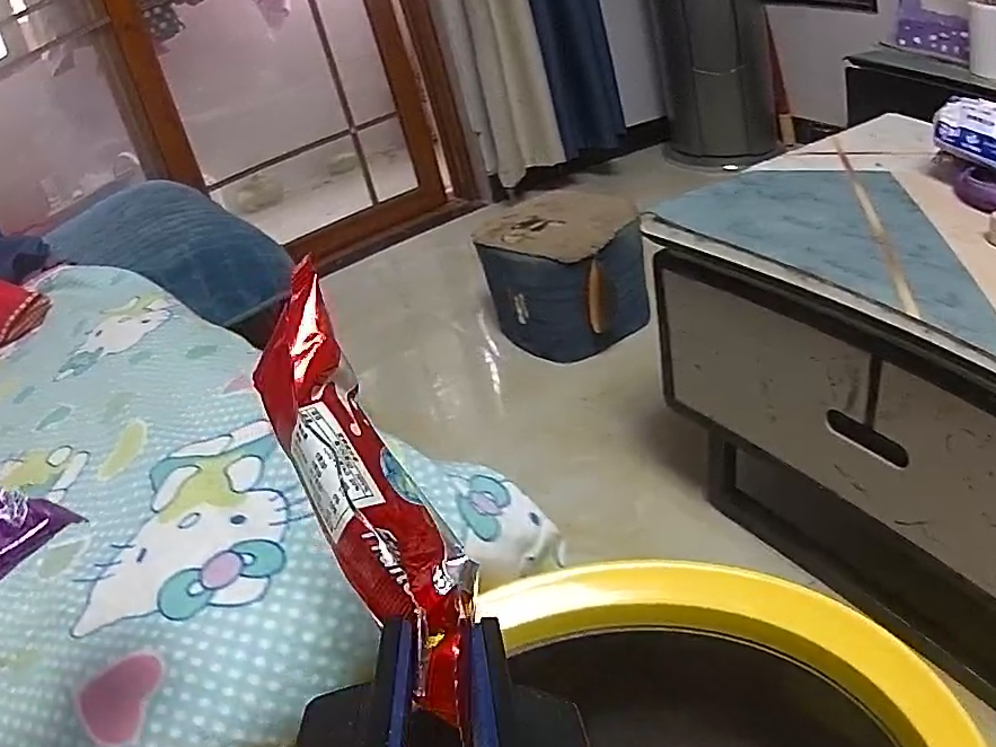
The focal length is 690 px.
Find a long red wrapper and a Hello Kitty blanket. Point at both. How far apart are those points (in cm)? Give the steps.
Long red wrapper: at (404, 565), depth ≈ 13.1 cm
Hello Kitty blanket: at (153, 652), depth ≈ 22.1 cm
Difference in the image plane ≈ 10.3 cm
Depth difference = 22.1 - 13.1 = 9.0 cm
Straight-line distance = sqrt(difference in the image plane^2 + depth difference^2) = sqrt(10.3^2 + 9.0^2) = 13.7 cm
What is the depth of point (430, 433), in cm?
127.1
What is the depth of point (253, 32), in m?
1.677
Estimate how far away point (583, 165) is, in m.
2.140
